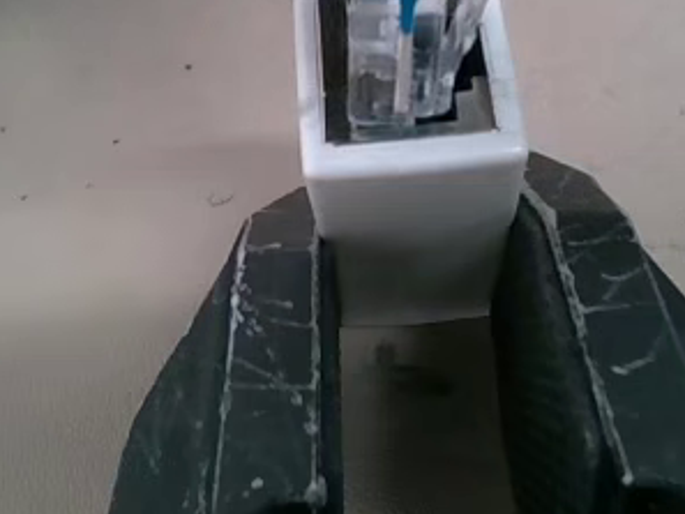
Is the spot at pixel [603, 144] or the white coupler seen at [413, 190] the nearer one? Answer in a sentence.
The white coupler seen at [413, 190] is closest.
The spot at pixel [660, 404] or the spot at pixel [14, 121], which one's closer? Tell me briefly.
Should be the spot at pixel [660, 404].
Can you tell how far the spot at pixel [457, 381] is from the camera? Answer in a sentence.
I'd say 4 inches.
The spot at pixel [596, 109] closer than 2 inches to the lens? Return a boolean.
False
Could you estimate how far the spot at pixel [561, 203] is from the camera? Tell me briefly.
3 inches or so.
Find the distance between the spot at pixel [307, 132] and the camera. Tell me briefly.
3 inches.
